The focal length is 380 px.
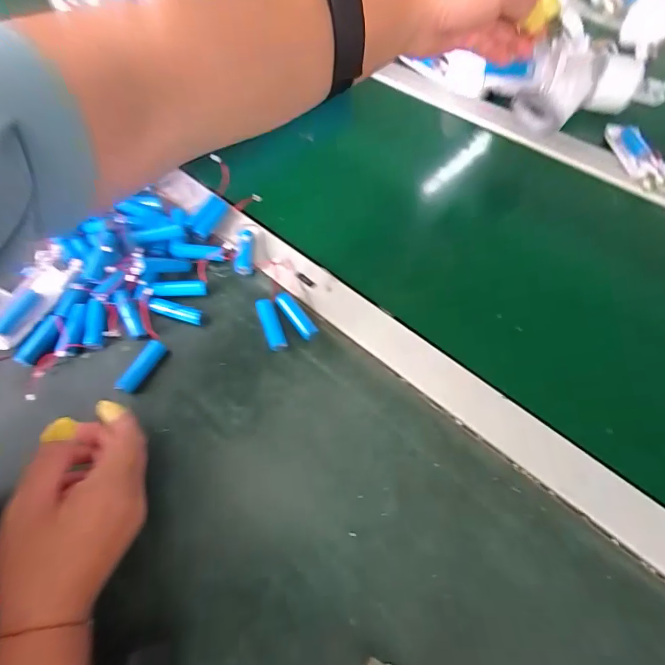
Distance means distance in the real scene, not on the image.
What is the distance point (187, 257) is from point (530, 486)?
1.209 ft

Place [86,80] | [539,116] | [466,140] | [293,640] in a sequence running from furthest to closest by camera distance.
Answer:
[466,140], [539,116], [293,640], [86,80]

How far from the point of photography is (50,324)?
0.354m

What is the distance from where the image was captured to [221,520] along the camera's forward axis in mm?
282

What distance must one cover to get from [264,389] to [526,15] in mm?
354

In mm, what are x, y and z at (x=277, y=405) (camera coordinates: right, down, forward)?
(-47, 63, 328)

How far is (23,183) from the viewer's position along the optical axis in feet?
0.520

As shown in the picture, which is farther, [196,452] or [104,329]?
[104,329]

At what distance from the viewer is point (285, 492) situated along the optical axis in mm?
293

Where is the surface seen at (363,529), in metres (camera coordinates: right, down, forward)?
(0.023, 0.145, 0.279)

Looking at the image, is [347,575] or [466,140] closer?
[347,575]

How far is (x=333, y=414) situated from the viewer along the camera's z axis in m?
0.321

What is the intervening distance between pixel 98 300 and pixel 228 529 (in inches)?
9.59

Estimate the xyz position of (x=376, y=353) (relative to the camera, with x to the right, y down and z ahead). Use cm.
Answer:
(4.0, 1.9, 34.3)

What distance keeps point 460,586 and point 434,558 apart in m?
0.023

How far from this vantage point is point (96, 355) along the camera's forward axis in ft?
1.169

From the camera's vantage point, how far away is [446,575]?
0.263 metres

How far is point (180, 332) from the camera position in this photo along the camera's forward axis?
0.363 m

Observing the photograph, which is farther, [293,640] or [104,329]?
[104,329]

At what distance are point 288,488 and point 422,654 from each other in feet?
0.443

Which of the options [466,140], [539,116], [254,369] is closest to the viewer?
[254,369]

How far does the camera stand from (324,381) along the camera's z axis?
0.337m

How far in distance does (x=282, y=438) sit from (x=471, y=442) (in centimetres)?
15.3
